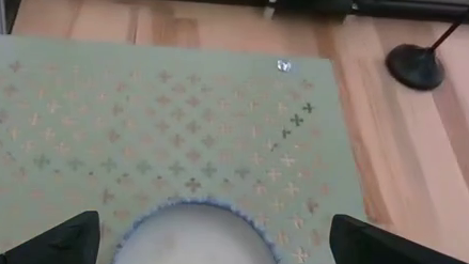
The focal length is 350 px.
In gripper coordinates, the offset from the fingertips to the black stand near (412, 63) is 267 mm to the right, 27 mm up and 340 mm forward.
